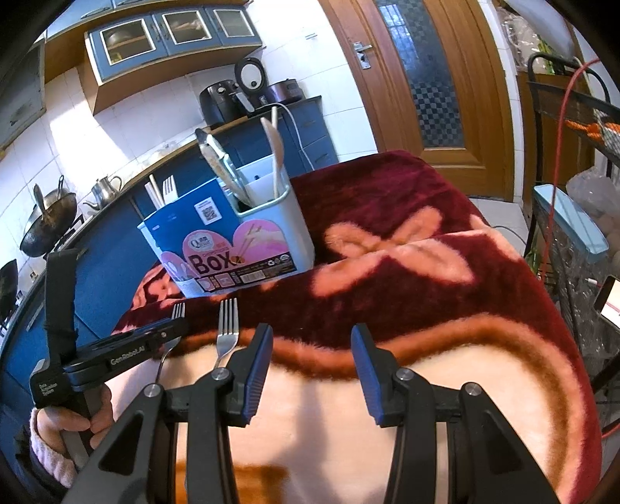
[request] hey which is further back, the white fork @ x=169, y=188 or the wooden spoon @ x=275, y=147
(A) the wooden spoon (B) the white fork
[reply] (B)
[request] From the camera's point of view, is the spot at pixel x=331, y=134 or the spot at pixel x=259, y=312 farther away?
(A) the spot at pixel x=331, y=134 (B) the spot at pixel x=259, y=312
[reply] (A)
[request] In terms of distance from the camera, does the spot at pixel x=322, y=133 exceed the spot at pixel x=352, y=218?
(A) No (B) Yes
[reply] (B)
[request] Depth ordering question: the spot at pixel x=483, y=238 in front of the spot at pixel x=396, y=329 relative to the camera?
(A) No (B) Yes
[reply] (A)
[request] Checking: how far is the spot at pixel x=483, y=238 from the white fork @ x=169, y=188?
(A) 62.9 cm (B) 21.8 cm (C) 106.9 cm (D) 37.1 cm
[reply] (D)
